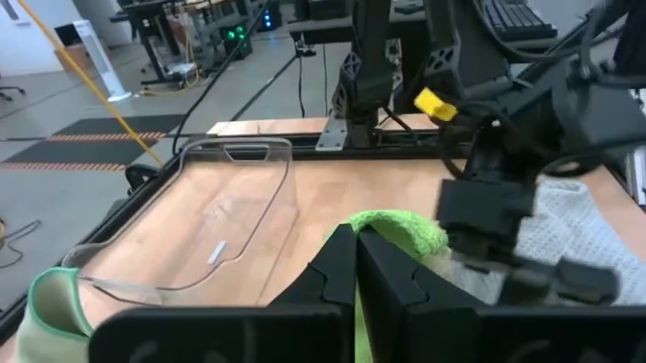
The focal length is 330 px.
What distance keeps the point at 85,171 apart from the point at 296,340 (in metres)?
3.176

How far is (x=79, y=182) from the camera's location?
2.466m

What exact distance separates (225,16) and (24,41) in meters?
2.972

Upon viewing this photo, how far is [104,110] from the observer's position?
12.357 ft

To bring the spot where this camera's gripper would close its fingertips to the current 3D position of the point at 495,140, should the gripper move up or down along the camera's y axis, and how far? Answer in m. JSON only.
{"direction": "up", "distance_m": 0.056}

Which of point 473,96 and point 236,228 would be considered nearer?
point 473,96

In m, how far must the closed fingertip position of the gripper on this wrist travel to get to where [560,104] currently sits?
0.189

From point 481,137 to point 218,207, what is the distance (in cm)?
39.0

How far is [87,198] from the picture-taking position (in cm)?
225.8

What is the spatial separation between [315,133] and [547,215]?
16.23 inches

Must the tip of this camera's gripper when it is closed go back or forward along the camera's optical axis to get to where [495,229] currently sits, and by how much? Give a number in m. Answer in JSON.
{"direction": "forward", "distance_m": 0.130}

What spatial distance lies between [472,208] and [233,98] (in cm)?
353.3

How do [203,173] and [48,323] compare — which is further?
[203,173]

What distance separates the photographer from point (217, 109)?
329.6 centimetres

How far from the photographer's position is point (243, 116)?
305.5cm

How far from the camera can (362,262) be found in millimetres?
88

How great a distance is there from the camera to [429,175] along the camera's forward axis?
19.78 inches

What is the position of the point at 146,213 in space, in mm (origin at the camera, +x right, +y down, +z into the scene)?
(-292, 47, 530)

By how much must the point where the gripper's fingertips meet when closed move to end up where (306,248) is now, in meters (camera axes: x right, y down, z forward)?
(-0.035, 0.062, 0.308)

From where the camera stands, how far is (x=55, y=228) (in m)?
2.025

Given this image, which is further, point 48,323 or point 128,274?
point 128,274

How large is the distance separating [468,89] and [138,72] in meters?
5.260

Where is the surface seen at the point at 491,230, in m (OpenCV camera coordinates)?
(0.122, 0.034, 0.240)

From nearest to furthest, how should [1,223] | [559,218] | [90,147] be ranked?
1. [559,218]
2. [1,223]
3. [90,147]

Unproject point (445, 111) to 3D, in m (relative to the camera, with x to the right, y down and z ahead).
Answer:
(0.111, -0.068, 0.301)

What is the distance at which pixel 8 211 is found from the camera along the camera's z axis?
227.0cm

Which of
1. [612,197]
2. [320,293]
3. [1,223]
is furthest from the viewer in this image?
[1,223]
